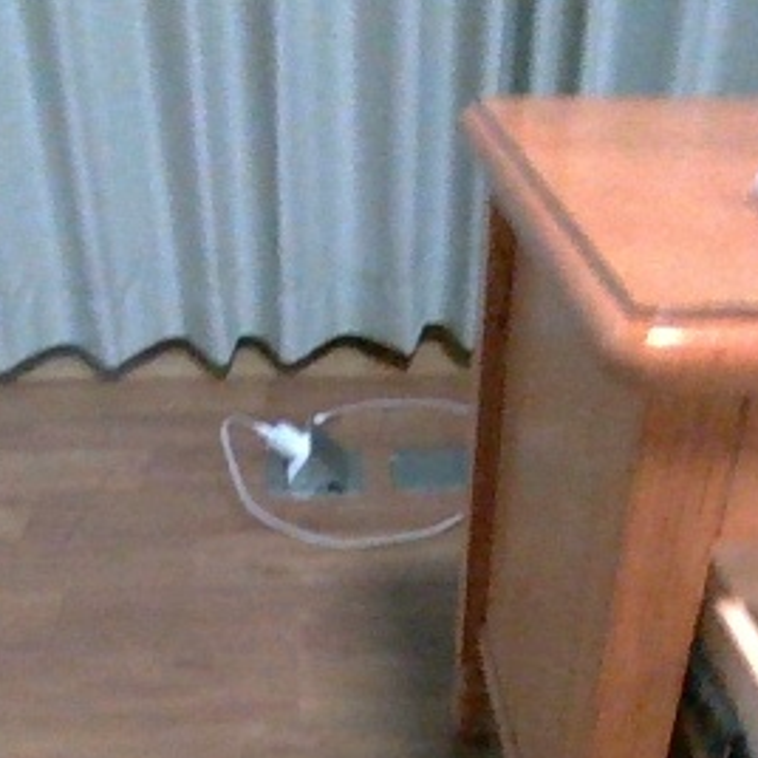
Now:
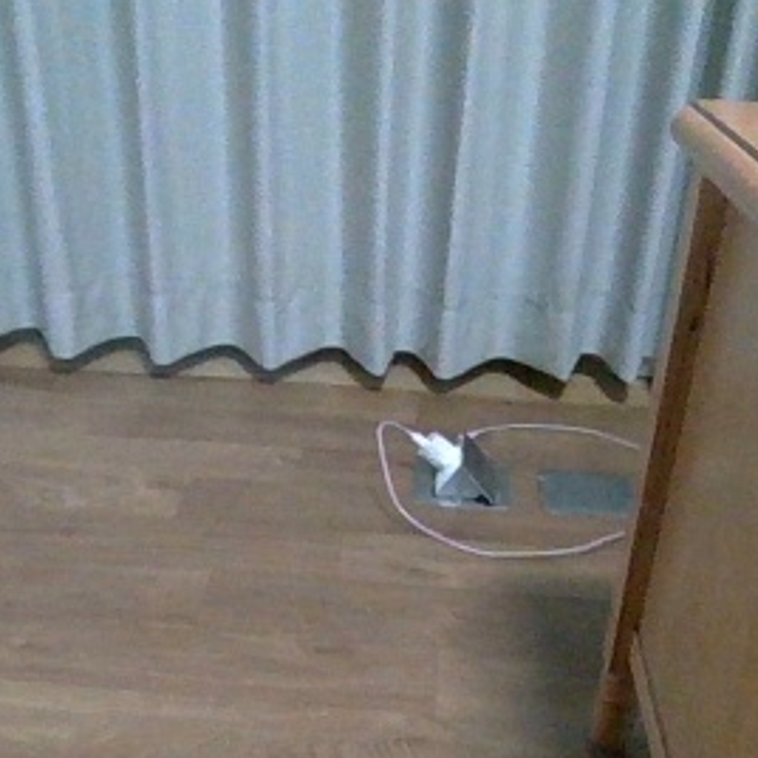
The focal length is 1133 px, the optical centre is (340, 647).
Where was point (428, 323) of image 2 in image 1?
[268, 307]
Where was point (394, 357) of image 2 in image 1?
[238, 343]
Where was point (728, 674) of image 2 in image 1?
[554, 685]
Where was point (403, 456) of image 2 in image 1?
[251, 450]
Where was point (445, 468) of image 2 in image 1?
[295, 457]
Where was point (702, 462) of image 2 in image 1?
[518, 466]
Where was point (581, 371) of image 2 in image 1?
[427, 340]
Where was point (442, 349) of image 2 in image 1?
[285, 331]
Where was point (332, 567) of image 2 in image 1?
[187, 574]
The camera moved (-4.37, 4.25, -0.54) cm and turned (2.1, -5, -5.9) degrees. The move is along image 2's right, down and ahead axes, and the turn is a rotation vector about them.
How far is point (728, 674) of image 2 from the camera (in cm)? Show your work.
Match in image 1: (554, 685)
Lens distortion: small
Corrected for the turn = (554, 685) rotated by (-2.1, 5, 5.9) degrees = (651, 755)
Shift in y = 755 - 674 = 81 px
Pixels from centre = 755 - 647 = 108 px
Depth = (focal length · move down - pixels from centre · move ahead) / shift = (1133 · 4.25 - 108 · (-0.54)) / 81 = (4815.25 - (-58.32)) / 81 = 4873.57 / 81 = 60.2 cm
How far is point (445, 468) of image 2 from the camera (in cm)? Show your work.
Match in image 1: (295, 457)
Lens distortion: small
Corrected for the turn = (295, 457) rotated by (-2.1, 5, 5.9) degrees = (411, 501)
Shift in x = 411 - 445 = -34 px
Pixels from centre = 411 - 340 = 71 px
Depth = (focal length · move right - pixels from centre · move ahead) / shift = (1133 · (-4.37) - 71 · (-0.54)) / (-34) = (-4951.21 - (-38.34)) / (-34) = -4912.87 / (-34) = 144.5 cm
